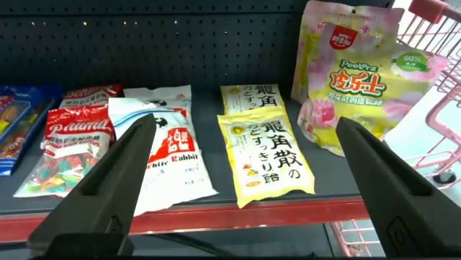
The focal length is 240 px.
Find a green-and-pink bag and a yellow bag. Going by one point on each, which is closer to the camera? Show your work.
Green-and-pink bag: at (354, 72), depth ≈ 32.6 cm
Yellow bag: at (270, 147), depth ≈ 37.2 cm
Comparison: 32.6 < 37.2
Closer: green-and-pink bag
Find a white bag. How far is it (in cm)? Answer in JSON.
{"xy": [169, 156], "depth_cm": 33.1}
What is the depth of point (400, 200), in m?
0.08
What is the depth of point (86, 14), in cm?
39.6
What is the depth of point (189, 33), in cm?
43.1
